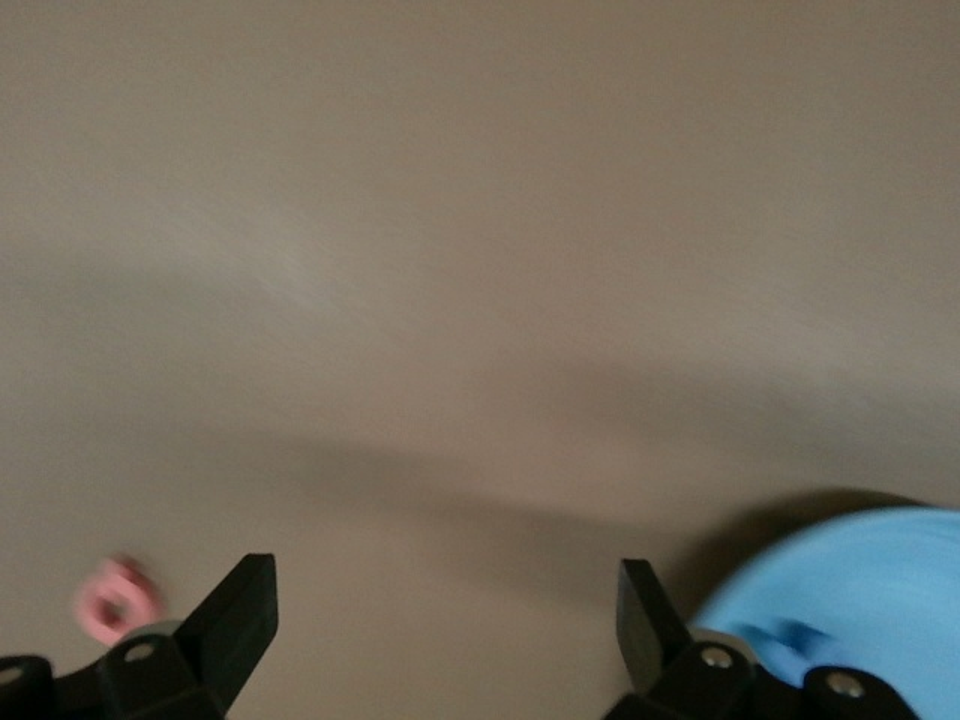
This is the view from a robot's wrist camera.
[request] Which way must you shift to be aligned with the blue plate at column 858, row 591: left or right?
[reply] Right.
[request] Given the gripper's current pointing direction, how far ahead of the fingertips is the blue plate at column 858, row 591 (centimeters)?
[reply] It's 8.4cm.
